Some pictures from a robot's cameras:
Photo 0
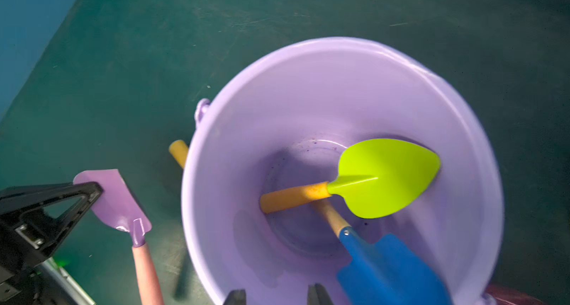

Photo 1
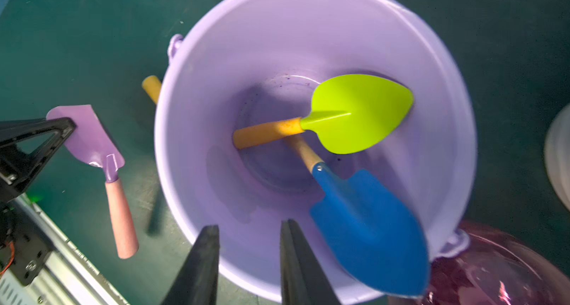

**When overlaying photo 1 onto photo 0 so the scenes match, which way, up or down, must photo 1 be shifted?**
down

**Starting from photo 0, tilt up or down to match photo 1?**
down

